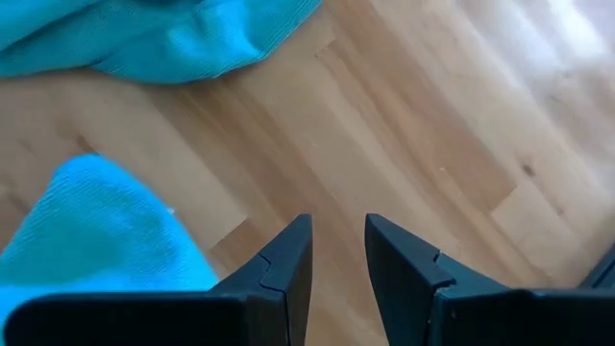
gripper has to go left to reach the teal towel at [157, 41]?
=> Yes
What is the forward (approach-axis) distance from the jaw tips to the teal towel at [157, 41]? [meters]
=> 0.099 m
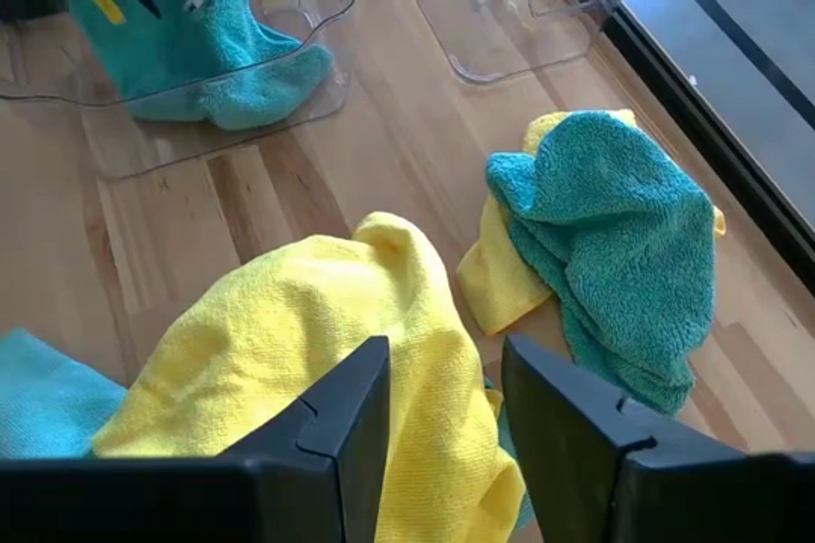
gripper has to go left to reach the bright yellow microfiber towel at [331, 291]?
=> Yes
What is the forward (approach-axis) distance from the jaw tips to the blue towel at [12, 401]? [meters]
=> 0.145 m
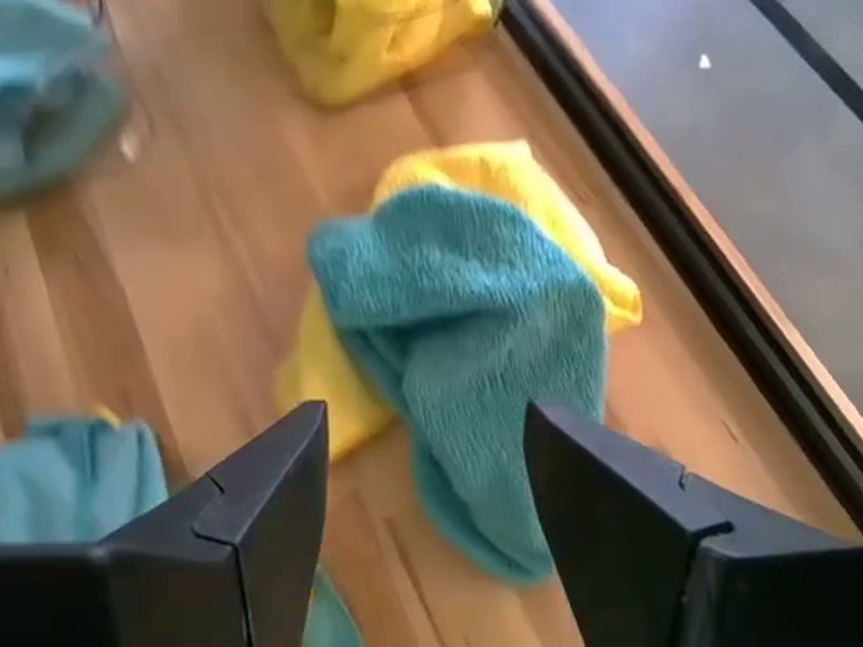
gripper has to go left to reach the teal towel at [462, 302]?
=> No
What is the forward (approach-axis) distance from the jaw tips to the yellow towel at [495, 169]? [meters]
=> 0.278 m
